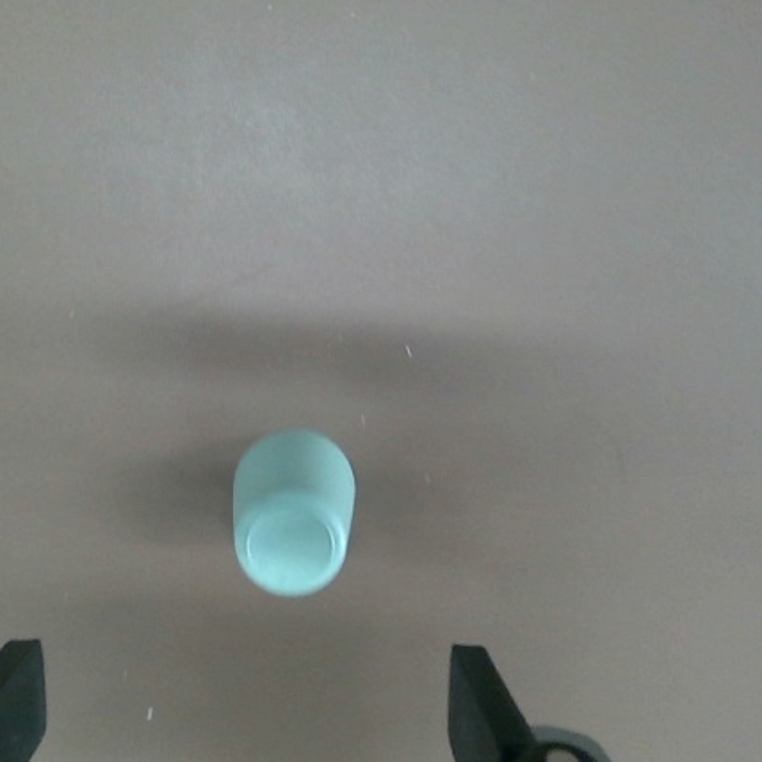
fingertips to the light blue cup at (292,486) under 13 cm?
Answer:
No
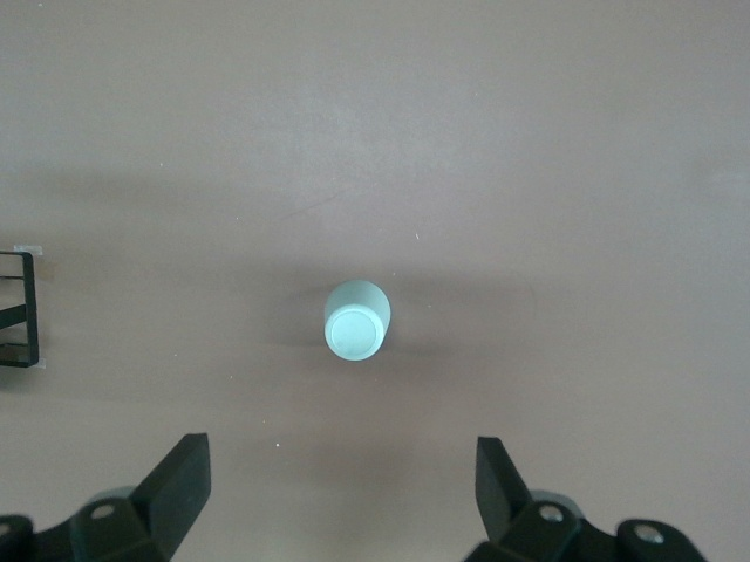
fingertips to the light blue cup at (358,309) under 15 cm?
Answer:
No
